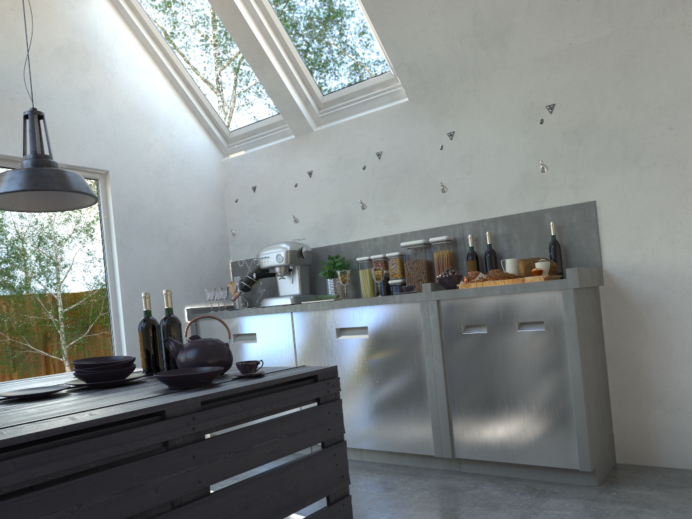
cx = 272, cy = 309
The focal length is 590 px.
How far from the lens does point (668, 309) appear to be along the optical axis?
3124 millimetres

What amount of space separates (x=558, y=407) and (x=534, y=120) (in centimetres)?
169

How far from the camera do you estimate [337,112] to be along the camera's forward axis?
4391 millimetres

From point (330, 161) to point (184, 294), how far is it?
60.7 inches

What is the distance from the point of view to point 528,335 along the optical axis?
306cm

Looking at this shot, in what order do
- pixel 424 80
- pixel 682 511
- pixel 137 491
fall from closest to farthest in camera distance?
pixel 137 491
pixel 682 511
pixel 424 80

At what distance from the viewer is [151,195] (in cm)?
453

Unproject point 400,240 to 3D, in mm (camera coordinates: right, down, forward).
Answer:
(886, -482, 4084)

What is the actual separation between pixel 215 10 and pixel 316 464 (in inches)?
129

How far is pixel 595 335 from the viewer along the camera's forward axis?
3160mm

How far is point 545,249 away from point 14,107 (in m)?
3.37

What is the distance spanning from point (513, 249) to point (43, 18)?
11.1ft

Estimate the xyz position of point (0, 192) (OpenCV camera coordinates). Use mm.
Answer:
(-976, -423, 2126)

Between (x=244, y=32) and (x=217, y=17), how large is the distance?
0.34m

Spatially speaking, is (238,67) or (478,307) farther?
(238,67)

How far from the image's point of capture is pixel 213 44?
4.45 m

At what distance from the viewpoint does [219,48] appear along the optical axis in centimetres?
447

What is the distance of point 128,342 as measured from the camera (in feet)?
14.0

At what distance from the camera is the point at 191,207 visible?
4.84 meters

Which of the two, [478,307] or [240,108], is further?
[240,108]

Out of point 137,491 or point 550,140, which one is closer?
point 137,491

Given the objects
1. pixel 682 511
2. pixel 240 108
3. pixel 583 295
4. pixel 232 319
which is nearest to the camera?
pixel 682 511

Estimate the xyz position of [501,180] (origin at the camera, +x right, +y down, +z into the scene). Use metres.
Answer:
(1.41, -0.80, 3.63)
